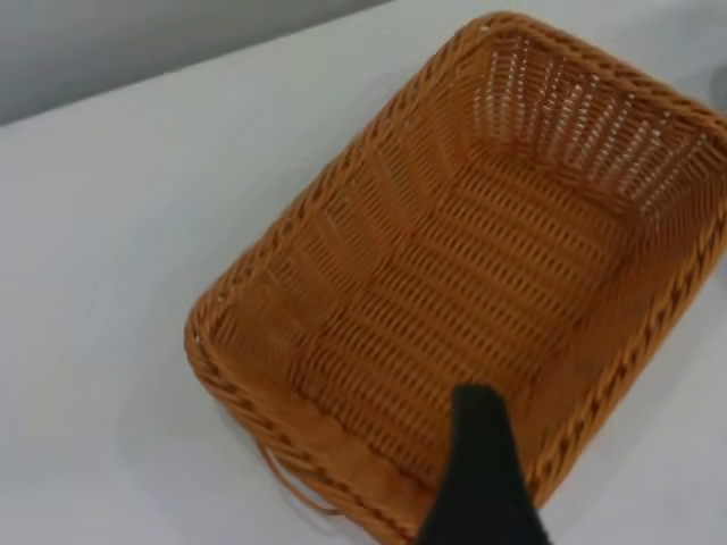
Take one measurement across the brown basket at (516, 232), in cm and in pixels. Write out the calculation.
Real size ~ 30.4 cm
Edge pixels: (297, 477), (669, 90)
Size in pixels = sqrt((669 - 297)**2 + (477 - 90)**2) = 537 px
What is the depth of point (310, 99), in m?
0.539
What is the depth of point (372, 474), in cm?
37.5
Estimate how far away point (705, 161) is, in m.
0.408
